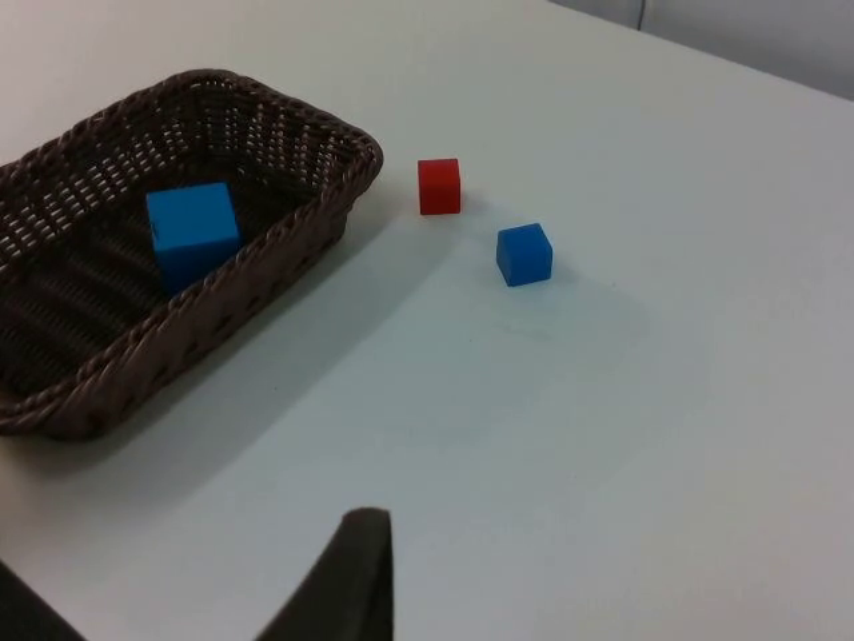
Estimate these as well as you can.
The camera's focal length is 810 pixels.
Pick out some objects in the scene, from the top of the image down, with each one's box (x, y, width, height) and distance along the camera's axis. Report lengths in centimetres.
1. brown wicker basket: [0, 71, 383, 368], 50.4 cm
2. red cube: [418, 159, 44, 56], 56.9 cm
3. blue cube: [147, 183, 95, 112], 47.8 cm
4. blue cube: [496, 223, 56, 64], 52.0 cm

